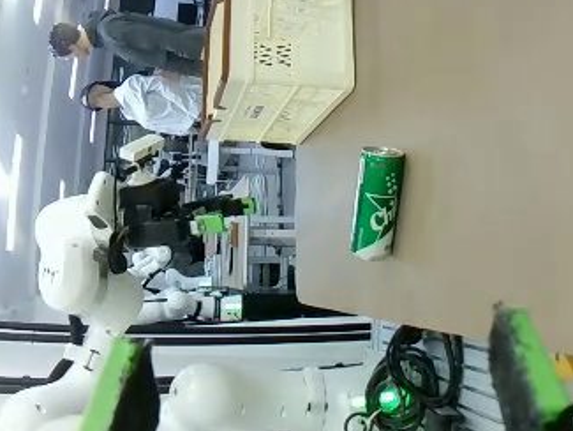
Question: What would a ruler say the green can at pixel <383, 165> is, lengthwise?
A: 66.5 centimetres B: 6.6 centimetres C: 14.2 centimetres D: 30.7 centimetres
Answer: C

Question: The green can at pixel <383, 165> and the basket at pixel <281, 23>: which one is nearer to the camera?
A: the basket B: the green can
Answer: B

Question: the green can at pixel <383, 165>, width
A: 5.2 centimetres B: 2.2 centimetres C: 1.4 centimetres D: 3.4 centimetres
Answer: A

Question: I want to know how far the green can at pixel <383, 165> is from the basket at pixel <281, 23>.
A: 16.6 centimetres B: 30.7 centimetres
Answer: B

